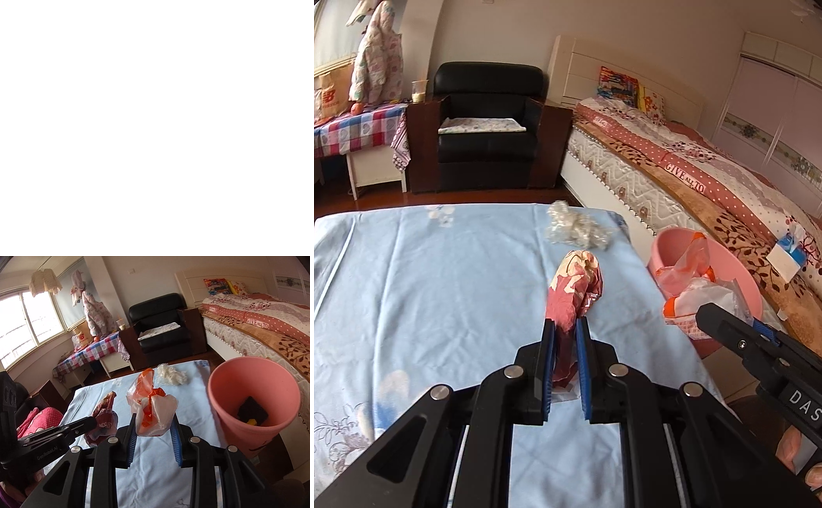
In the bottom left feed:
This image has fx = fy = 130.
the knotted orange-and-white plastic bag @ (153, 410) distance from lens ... 109 mm.
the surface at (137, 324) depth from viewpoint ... 1485 mm.
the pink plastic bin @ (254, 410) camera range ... 299 mm.
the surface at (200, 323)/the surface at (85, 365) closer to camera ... The surface at (200, 323).
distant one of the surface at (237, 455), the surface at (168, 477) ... The surface at (168, 477).
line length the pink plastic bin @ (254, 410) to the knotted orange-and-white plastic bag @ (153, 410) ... 369 mm.
